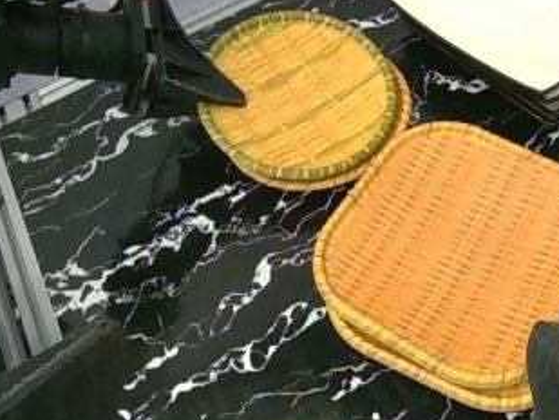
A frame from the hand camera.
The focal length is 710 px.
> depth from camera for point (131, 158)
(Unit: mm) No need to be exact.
Roughly 712mm from the viewpoint.
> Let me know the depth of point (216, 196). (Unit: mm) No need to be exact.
I'd say 661mm.
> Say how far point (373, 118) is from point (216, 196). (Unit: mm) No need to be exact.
The distance is about 160mm.
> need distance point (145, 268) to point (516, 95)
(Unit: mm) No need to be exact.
About 359mm apart.
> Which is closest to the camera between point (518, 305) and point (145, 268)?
Looks like point (518, 305).
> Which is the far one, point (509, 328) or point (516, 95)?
The more distant is point (516, 95).
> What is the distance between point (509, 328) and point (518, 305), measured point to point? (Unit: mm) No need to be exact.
Roughly 21mm in a straight line.
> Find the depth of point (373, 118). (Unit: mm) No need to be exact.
Maybe 640mm.
